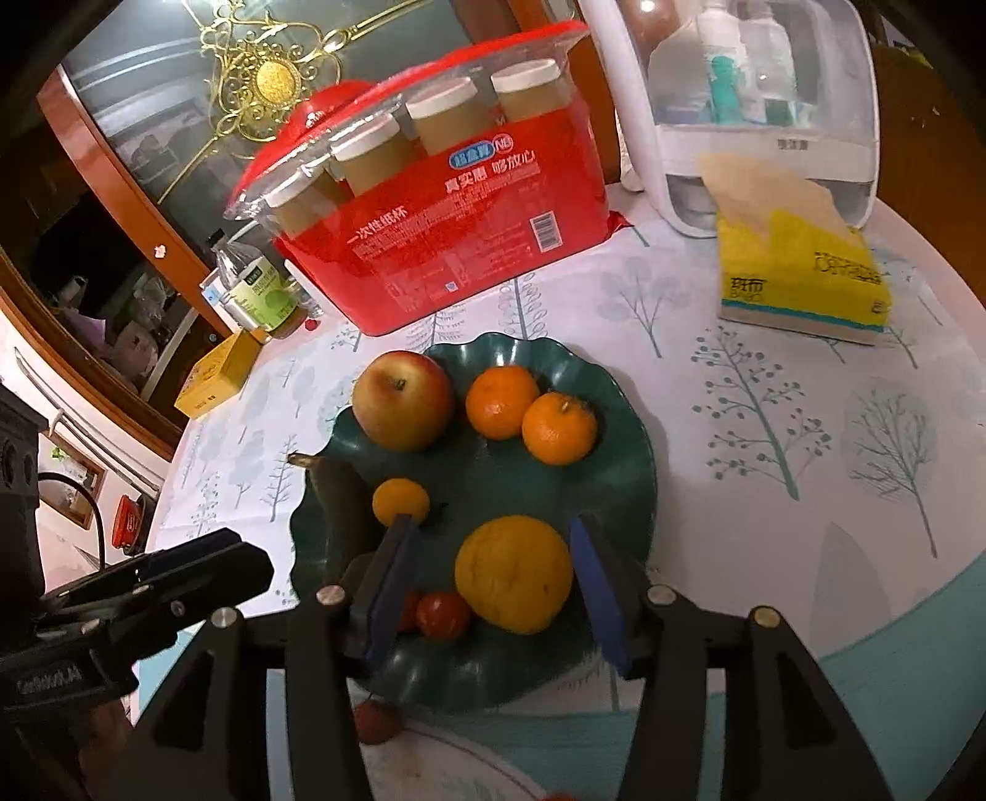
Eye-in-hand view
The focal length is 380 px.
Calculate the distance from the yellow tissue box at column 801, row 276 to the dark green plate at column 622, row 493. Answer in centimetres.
Approximately 18.2 cm.

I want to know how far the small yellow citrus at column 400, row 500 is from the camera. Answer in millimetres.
Roughly 215 mm from the viewpoint.

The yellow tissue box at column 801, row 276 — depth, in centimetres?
Estimated at 16.5 cm.

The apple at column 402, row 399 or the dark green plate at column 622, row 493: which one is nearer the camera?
The dark green plate is closer.

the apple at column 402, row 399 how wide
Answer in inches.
2.6 in wide.

